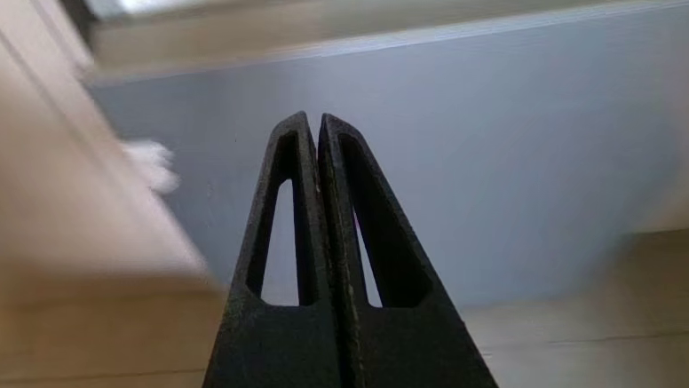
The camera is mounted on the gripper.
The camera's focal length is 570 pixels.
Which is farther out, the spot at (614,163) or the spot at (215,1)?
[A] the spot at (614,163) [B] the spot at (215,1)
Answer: A
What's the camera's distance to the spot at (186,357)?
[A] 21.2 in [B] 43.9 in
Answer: B
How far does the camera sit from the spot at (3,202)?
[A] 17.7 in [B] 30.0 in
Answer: B
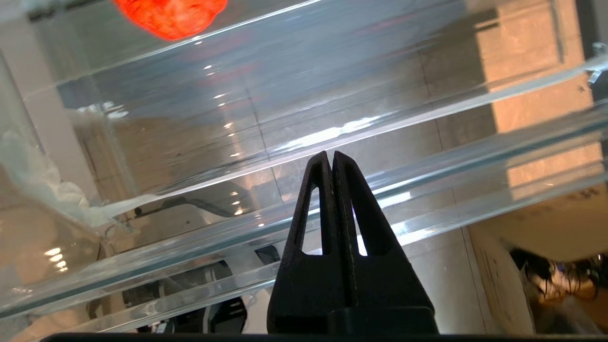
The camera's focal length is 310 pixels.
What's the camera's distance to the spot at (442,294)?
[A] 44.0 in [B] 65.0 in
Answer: A
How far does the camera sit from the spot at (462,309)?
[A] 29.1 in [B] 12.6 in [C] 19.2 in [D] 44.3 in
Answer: D
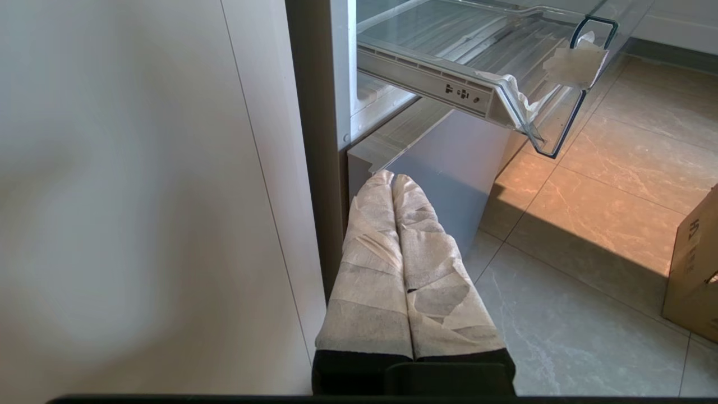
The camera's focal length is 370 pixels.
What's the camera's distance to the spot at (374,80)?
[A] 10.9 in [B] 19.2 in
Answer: B
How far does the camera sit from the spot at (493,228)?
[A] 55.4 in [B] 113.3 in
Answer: A
